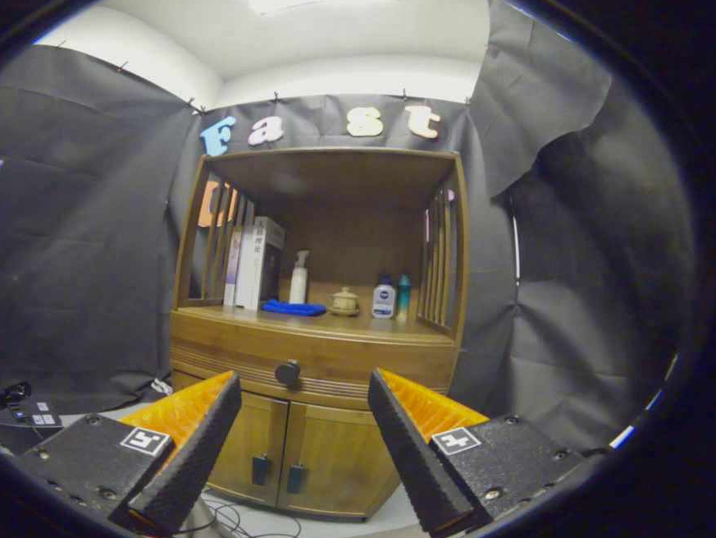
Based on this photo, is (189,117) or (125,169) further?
(189,117)

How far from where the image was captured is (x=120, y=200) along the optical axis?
79.1cm

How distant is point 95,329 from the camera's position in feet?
2.19

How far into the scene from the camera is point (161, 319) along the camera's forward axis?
1.05 m

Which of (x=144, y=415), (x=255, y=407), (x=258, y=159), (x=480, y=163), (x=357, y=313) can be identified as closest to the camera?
(x=144, y=415)

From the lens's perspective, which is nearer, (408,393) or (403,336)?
(408,393)

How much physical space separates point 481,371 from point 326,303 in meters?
0.73

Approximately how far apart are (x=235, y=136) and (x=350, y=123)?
682mm

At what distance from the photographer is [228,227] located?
65.0 centimetres

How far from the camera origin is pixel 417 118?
1173 millimetres

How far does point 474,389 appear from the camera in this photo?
0.91 metres

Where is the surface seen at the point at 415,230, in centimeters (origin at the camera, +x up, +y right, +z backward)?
(13.3, 17.8, -78.8)

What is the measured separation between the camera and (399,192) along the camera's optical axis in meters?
0.66

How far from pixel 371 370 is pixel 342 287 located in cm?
40.8

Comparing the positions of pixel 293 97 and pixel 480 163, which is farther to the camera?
pixel 293 97

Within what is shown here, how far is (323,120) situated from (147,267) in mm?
1278

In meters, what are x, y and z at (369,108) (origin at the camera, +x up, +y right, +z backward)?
(1.006, 0.115, -1.201)

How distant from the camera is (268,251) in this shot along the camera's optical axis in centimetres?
66.9

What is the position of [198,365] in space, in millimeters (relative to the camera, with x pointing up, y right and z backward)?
(-215, -295, -406)

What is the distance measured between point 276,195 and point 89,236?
0.86 meters

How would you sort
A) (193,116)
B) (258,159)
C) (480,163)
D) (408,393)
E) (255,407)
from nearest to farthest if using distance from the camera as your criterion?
(408,393)
(255,407)
(258,159)
(480,163)
(193,116)

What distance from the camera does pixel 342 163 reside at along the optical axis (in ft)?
1.73

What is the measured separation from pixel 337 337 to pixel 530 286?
0.84 meters
